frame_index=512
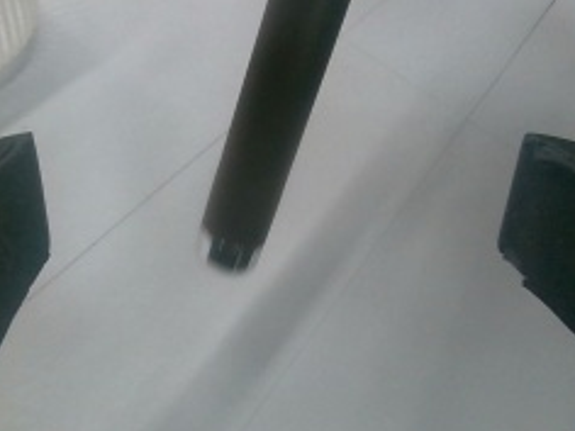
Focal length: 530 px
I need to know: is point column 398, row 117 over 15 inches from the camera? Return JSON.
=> {"estimate": false}
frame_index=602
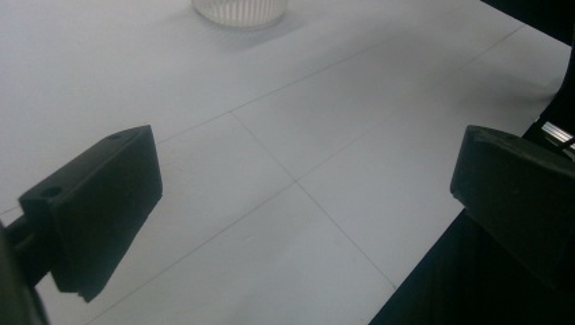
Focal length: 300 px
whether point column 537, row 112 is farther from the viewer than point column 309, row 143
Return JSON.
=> {"estimate": true}
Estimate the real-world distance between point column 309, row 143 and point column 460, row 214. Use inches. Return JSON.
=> {"estimate_in": 5.7}
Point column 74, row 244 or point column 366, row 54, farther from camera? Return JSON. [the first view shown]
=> {"estimate": "point column 366, row 54"}
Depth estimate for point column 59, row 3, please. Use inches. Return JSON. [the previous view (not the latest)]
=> {"estimate_in": 11.2}
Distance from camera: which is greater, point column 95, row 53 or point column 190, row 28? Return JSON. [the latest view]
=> {"estimate": "point column 190, row 28"}
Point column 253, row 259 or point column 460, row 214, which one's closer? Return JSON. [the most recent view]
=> {"estimate": "point column 253, row 259"}
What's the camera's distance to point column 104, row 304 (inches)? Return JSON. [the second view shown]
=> {"estimate_in": 6.7}
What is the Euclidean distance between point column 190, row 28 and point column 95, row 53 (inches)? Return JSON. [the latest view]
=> {"estimate_in": 4.0}
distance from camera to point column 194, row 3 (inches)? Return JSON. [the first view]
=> {"estimate_in": 12.4}
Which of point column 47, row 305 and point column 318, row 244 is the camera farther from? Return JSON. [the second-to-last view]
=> {"estimate": "point column 318, row 244"}
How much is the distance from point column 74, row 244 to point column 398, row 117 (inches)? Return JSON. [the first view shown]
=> {"estimate_in": 7.5}
